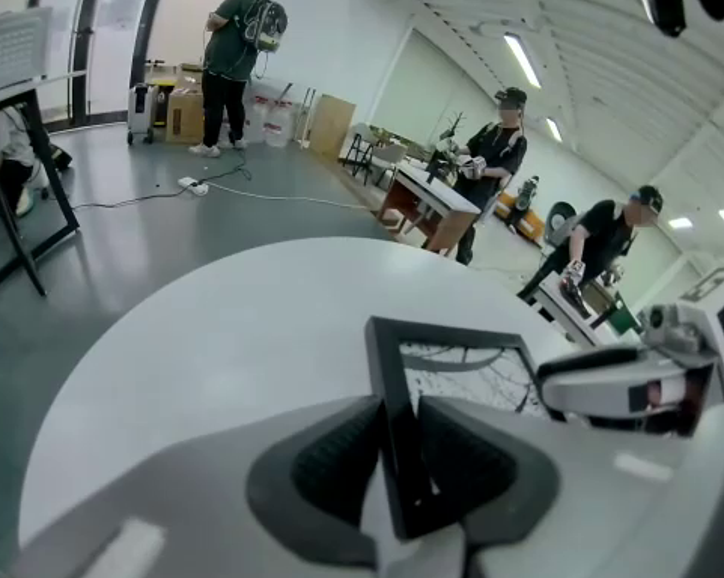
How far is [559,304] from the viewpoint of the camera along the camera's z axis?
2.837 ft

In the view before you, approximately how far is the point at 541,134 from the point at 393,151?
4.218 metres

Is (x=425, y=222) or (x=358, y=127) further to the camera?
(x=358, y=127)

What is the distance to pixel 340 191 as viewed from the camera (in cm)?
201.4

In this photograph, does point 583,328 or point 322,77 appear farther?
point 322,77

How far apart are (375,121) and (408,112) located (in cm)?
70.9

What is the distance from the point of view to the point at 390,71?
8.600ft

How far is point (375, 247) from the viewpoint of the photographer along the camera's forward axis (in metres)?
0.225

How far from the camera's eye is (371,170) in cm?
318.2

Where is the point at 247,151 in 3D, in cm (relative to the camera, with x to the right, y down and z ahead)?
(-123.1, -141.3, 205.9)

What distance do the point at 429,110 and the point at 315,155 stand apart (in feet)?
8.712

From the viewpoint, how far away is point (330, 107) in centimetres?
277.2

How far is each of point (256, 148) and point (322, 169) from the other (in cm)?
79.4

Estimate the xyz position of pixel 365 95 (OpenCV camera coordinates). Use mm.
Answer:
(-41, -2977, 2847)

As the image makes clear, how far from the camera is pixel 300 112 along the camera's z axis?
2424 millimetres

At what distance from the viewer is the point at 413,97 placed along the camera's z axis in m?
3.194

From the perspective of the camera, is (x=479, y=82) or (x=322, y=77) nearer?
(x=322, y=77)
